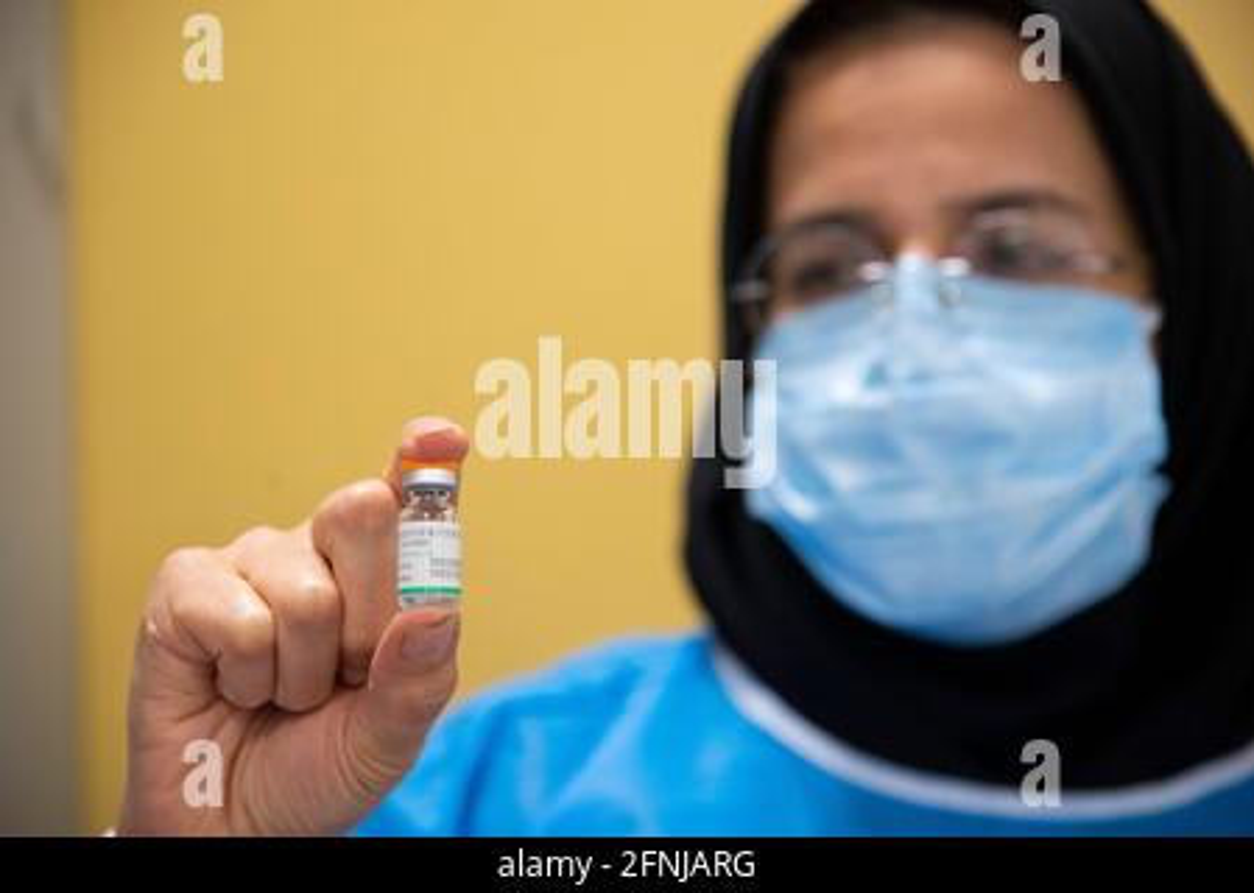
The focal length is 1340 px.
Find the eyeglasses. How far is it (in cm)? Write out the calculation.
Pixel: (872, 266)
Opposite edges: (741, 277), (1129, 258)
Size in pixels = √((1129 - 741)² + (277 - 258)²) = 388 px
Real size ≈ 13.8 cm
Depth = focal length · real size / size in pixels = 1340 · 13.8 / 388 = 47.7 cm
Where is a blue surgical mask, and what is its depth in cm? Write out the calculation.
Pixel: (964, 453)
Opposite edges: (758, 442), (1160, 459)
Size in pixels = √((1160 - 758)² + (459 - 442)²) = 402 px
Real size ≈ 13.4 cm
Depth = focal length · real size / size in pixels = 1340 · 13.4 / 402 = 44.7 cm
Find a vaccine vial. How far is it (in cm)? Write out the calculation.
Pixel: (428, 537)
Opposite edges: (425, 604), (431, 464)
Size in pixels = √((431 - 425)² + (604 - 464)²) = 140 px
Real size ≈ 3.4 cm
Depth = focal length · real size / size in pixels = 1340 · 3.4 / 140 = 32.5 cm
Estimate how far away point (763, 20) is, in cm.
51.3
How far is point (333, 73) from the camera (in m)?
0.472
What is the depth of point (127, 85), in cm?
48.7
